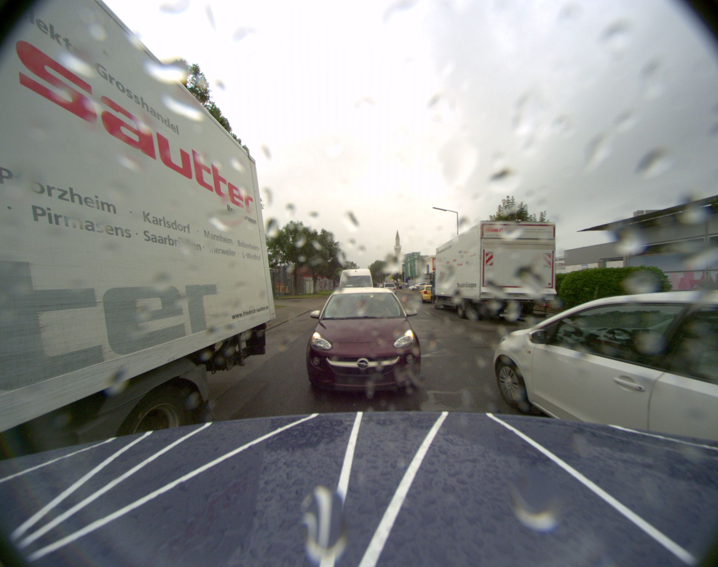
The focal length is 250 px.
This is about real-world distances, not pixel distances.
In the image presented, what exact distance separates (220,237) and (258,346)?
180cm

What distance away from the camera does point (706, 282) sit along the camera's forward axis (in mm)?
12221

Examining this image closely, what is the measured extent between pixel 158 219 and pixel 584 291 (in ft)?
47.4

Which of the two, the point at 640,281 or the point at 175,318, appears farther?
the point at 640,281

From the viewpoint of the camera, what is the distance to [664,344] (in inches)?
62.9

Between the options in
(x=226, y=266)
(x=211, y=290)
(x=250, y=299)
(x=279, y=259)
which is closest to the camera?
(x=211, y=290)

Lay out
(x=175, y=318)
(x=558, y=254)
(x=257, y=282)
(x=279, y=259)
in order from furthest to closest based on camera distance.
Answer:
(x=279, y=259) > (x=558, y=254) > (x=257, y=282) > (x=175, y=318)

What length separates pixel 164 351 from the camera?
203 centimetres

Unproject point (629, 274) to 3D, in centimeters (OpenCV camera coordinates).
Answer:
(1069, -46, 1000)

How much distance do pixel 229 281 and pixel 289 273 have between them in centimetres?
3489

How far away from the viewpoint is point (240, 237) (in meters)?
3.48

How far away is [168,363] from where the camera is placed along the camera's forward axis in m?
2.06

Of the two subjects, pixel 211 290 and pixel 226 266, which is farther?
pixel 226 266

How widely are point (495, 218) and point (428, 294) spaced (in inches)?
293

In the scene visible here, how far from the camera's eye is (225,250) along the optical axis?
10.2 ft

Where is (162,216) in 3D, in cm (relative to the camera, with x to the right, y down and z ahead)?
(-173, -61, 220)

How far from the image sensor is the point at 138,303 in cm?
187

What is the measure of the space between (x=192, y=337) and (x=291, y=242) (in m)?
27.4

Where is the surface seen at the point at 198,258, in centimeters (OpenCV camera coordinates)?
(-168, -29, 261)

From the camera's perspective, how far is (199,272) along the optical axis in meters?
2.62

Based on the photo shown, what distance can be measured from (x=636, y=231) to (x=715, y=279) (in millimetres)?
4557

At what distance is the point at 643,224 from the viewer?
49.0 ft
